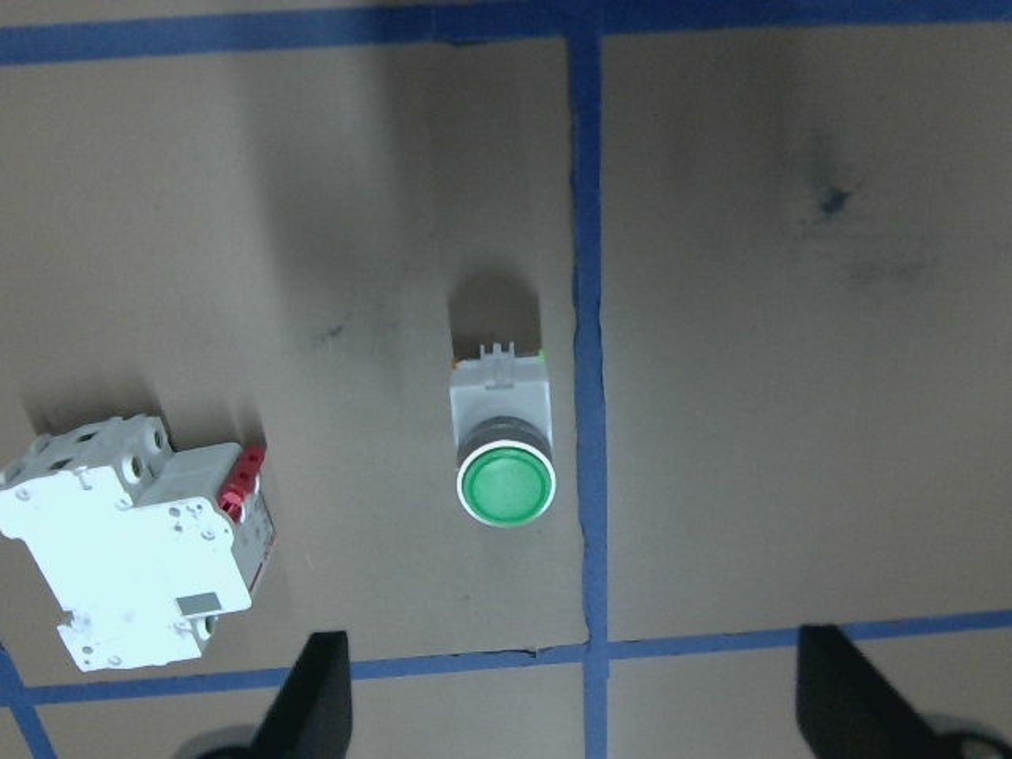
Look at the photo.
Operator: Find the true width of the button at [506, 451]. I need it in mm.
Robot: Around 25 millimetres across.
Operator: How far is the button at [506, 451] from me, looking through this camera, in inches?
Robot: It's 7.6 inches away.
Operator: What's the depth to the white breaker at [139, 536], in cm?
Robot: About 22.5 centimetres.
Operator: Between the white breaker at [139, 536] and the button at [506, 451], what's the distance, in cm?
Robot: Straight line: 12.1 centimetres.
